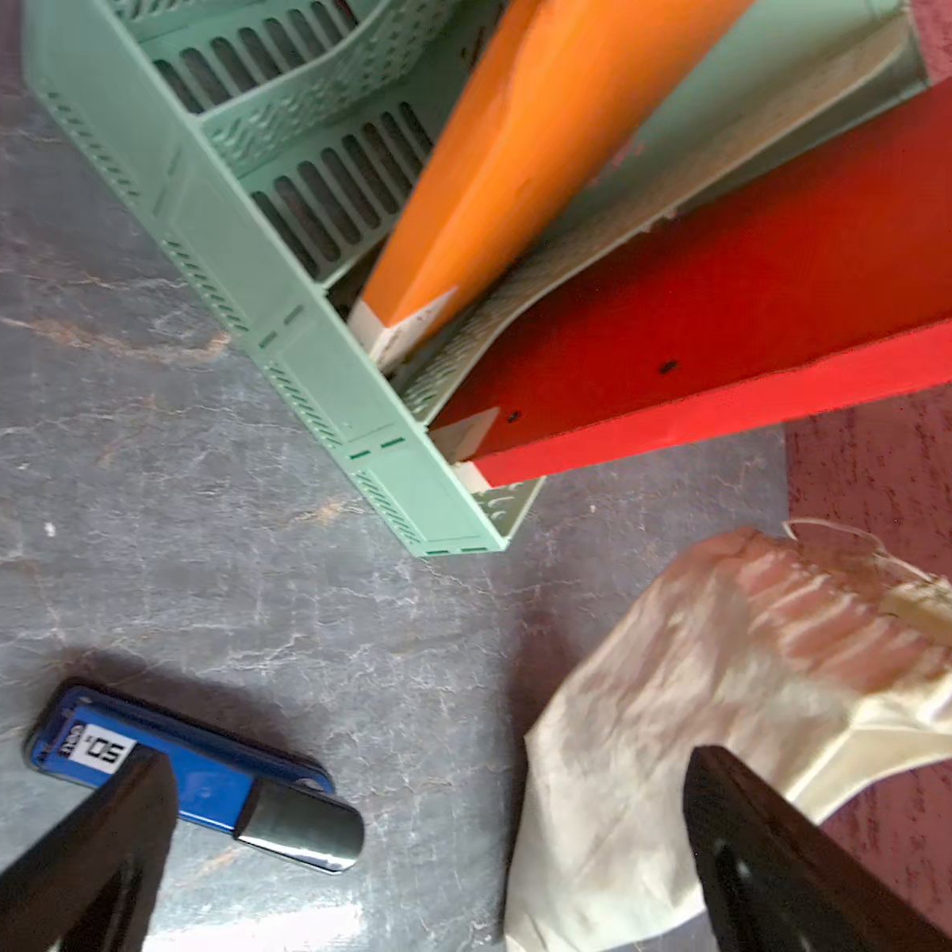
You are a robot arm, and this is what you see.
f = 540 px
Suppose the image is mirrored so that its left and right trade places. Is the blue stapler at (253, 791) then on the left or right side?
right
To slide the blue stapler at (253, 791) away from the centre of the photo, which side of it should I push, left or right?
right
